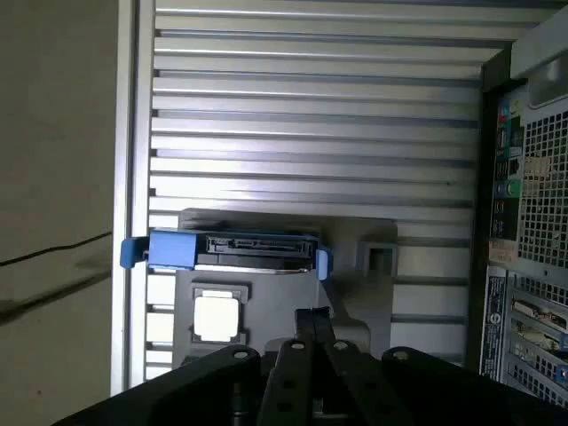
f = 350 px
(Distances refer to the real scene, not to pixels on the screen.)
the spot at (313, 336) ↔ the spot at (313, 34) distance:
32.2 centimeters
the spot at (378, 106) ↔ the spot at (276, 163) distance:
11.9 centimeters
the spot at (525, 31) ↔ the spot at (201, 351) distance:
46.1 centimeters
